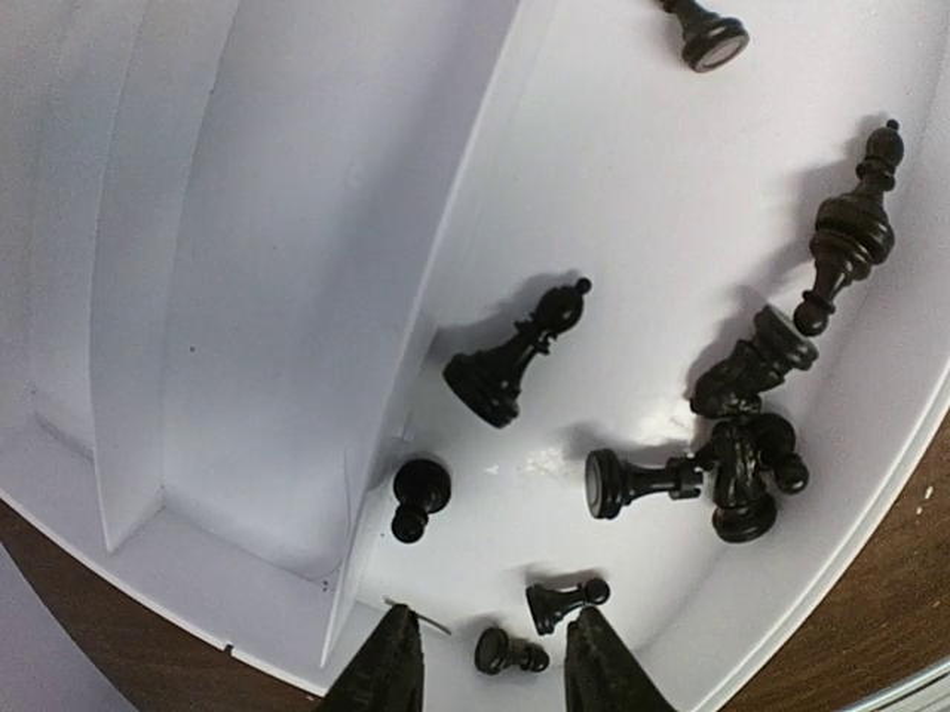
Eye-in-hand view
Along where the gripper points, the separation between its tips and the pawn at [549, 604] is 3.1 cm.
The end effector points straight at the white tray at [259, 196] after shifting 6.1 cm left and 8.0 cm up.
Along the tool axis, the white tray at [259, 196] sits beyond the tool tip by 5.9 cm.
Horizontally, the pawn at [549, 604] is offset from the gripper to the right.
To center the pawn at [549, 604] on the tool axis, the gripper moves 1.6 cm right and 3.0 cm down.
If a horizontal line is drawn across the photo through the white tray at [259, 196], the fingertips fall below it.
